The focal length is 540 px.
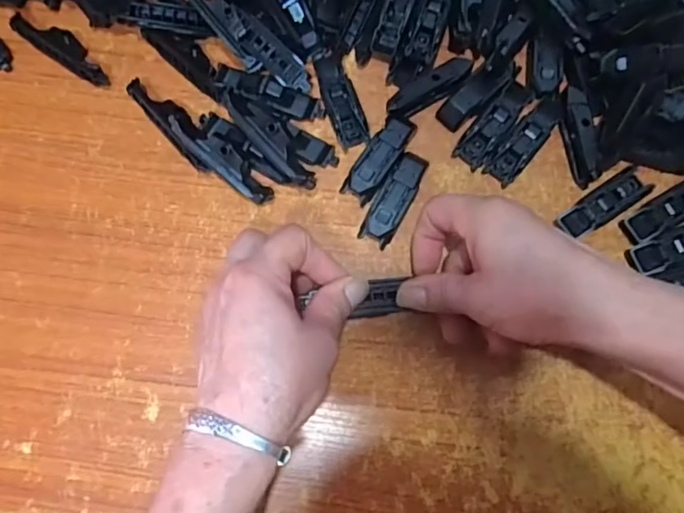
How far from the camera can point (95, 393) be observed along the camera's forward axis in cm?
33.7

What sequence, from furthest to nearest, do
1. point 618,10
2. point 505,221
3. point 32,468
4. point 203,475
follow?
point 618,10 → point 32,468 → point 505,221 → point 203,475

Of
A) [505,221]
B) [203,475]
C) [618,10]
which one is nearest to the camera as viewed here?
[203,475]

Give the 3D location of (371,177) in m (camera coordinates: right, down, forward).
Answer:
(0.019, -0.052, 0.357)

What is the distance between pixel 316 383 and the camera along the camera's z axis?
0.894ft

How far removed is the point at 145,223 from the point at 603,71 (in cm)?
31.8

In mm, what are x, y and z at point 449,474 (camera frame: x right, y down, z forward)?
(65, 131, 327)

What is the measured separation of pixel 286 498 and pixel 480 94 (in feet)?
0.940

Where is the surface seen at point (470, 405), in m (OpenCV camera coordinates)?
(0.080, 0.092, 0.336)

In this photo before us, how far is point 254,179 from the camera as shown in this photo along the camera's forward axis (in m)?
0.366

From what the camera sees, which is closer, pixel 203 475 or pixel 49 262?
pixel 203 475

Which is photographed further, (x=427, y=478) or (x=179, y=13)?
(x=179, y=13)

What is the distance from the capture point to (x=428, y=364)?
1.122 feet

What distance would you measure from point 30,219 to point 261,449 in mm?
235

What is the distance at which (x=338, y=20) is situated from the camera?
37.0cm

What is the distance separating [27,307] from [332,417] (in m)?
0.208

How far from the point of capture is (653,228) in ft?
1.152

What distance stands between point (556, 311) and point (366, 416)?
0.447ft

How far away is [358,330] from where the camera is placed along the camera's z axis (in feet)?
1.145

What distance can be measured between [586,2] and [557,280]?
220 millimetres

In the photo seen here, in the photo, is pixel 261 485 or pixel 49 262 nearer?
pixel 261 485

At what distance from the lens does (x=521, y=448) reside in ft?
1.083

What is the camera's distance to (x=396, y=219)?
353 mm
